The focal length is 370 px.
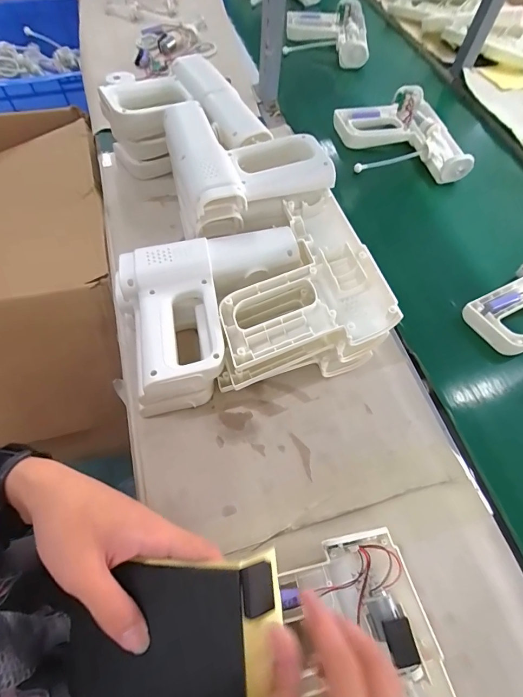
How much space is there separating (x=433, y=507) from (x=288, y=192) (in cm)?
39.5

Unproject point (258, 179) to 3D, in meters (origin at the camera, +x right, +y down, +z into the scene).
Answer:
(-0.004, -0.207, 0.459)

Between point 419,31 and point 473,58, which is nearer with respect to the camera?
point 473,58

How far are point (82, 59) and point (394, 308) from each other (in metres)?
1.13

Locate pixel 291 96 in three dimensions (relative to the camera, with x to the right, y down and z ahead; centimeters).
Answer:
(7.4, -63.4, 94.0)

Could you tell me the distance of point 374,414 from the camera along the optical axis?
43.4 cm

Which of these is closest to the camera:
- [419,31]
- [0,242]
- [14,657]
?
[14,657]

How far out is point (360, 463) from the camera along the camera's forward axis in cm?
40.7

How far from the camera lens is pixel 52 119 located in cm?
71.6

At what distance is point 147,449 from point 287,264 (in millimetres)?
262

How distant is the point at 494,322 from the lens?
1.614 ft

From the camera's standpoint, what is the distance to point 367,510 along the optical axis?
38.4 centimetres

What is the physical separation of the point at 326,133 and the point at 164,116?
63.8 centimetres

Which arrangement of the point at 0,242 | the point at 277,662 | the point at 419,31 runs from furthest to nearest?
the point at 419,31, the point at 0,242, the point at 277,662

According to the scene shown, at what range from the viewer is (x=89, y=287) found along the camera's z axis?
1.687 ft

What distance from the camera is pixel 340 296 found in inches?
16.89

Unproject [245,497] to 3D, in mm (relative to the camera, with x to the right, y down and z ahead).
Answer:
(-17, 154, 389)

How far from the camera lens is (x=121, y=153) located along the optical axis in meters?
0.61

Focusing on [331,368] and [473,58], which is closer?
[331,368]

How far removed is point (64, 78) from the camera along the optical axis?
86.6 centimetres

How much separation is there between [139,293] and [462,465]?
15.77 inches

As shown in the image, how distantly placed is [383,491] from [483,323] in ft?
0.87

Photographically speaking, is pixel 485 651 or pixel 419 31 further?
pixel 419 31
